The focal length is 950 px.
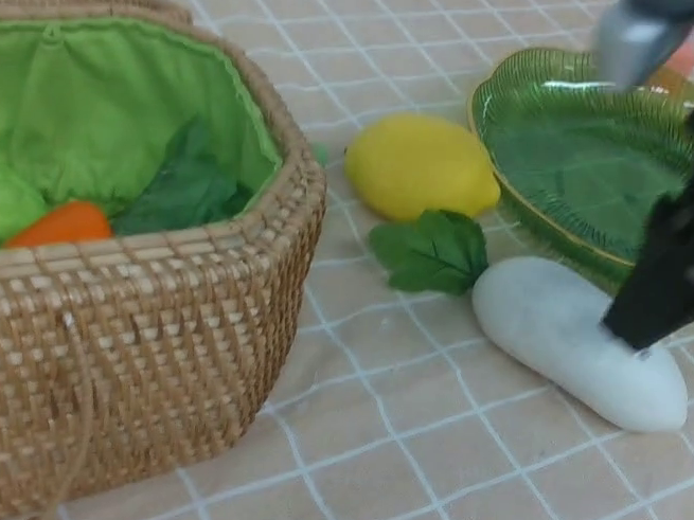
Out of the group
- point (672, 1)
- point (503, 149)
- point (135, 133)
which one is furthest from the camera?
point (503, 149)

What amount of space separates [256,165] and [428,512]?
17.6 centimetres

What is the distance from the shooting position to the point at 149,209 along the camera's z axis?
456mm

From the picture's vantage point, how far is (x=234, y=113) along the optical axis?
44.3 centimetres

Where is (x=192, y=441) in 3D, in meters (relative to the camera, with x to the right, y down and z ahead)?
(-0.065, 0.077, 0.414)

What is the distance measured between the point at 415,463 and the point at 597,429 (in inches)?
4.24

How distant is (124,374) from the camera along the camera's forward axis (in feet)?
1.184

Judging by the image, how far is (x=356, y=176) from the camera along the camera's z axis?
0.567 metres

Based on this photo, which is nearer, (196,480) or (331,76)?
(196,480)

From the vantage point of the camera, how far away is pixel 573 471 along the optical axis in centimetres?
47.4

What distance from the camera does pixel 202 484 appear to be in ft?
1.408

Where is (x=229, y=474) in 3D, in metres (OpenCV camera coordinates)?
(-0.052, 0.096, 0.435)

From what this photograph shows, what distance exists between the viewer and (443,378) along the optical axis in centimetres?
50.5

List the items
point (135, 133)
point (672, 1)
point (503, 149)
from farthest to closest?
point (503, 149), point (135, 133), point (672, 1)

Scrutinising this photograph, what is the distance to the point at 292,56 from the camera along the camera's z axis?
72.1 centimetres

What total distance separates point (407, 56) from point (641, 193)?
0.705ft

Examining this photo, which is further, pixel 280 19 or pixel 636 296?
pixel 280 19

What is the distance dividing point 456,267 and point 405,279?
0.030m

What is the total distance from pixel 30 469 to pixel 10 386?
51mm

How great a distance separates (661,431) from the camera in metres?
0.506

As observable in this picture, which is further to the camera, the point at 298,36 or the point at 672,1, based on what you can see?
the point at 298,36

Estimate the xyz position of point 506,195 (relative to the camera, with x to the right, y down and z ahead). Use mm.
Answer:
(99, -41, 590)

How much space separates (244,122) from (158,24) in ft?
0.210
